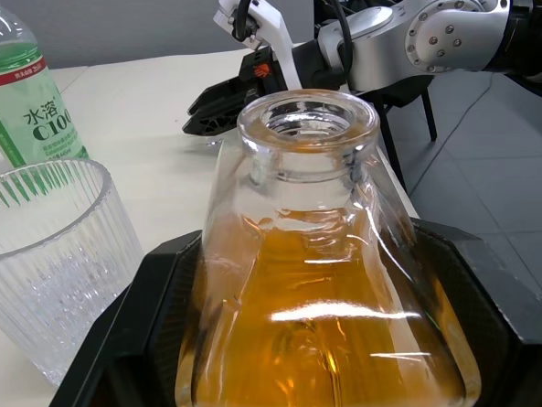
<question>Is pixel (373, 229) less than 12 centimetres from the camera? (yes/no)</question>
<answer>yes</answer>
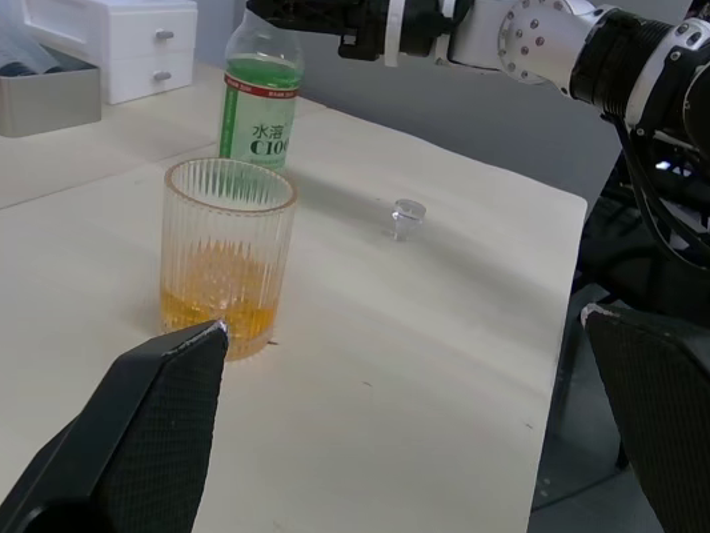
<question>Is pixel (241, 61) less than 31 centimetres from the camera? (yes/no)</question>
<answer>no</answer>
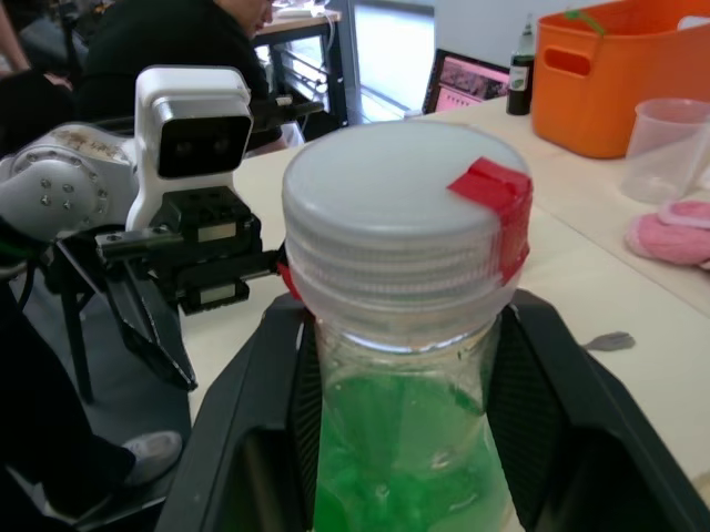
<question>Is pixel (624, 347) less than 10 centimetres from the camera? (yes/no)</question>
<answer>no</answer>
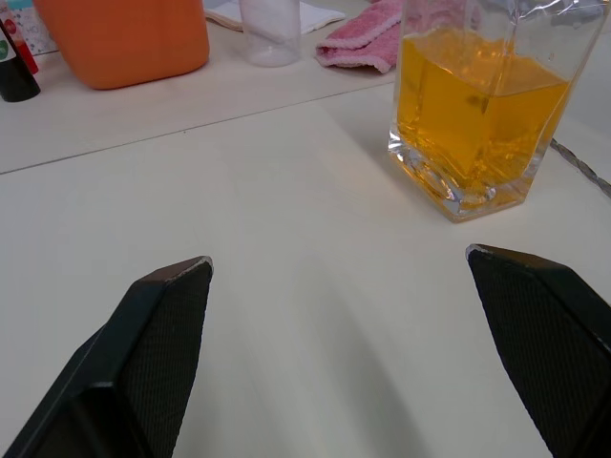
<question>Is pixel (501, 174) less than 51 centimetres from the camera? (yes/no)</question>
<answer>yes</answer>
